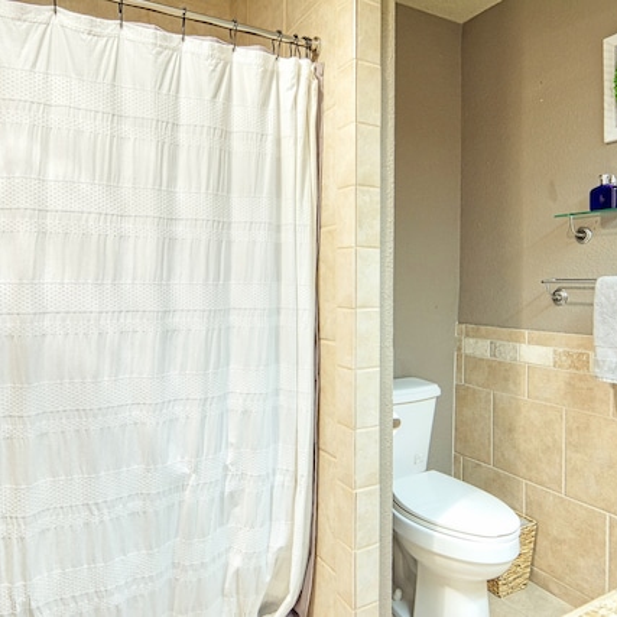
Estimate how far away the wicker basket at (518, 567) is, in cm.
193.2
